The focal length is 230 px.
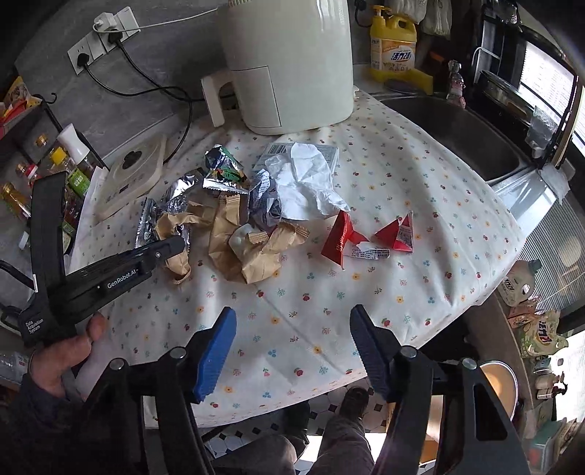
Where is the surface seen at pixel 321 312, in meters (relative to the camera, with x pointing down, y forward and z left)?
(0.057, 0.202, -0.027)

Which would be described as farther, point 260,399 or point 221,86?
point 221,86

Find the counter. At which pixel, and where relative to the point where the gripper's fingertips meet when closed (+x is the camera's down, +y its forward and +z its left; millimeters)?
(402,204), offset (-93, 118, -133)

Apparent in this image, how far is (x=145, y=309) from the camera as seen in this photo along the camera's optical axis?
0.23 m

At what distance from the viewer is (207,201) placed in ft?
0.93

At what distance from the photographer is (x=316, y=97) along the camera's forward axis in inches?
11.38

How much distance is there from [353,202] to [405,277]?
0.11 metres

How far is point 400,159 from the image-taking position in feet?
0.90

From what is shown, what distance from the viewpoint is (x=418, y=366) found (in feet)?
0.21

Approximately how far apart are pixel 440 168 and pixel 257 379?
343 mm

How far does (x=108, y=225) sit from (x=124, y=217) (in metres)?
0.04

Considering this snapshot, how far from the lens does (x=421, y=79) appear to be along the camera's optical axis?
0.40m

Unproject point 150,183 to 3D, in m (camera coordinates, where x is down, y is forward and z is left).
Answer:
(-0.116, 0.321, 0.246)

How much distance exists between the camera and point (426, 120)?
1.540ft

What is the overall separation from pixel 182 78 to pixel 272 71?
289 mm

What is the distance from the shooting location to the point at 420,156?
265mm

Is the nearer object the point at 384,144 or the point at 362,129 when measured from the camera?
the point at 384,144

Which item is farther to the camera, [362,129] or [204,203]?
[362,129]
